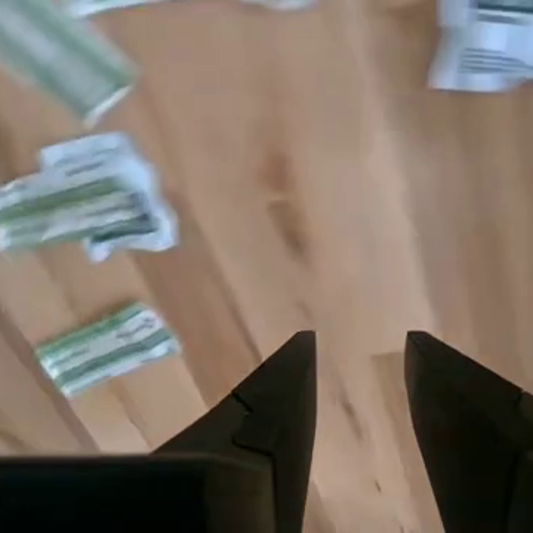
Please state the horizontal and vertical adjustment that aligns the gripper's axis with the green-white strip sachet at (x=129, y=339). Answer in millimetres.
left: 111 mm, down: 68 mm
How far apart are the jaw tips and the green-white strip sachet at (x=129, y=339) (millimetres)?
179 mm
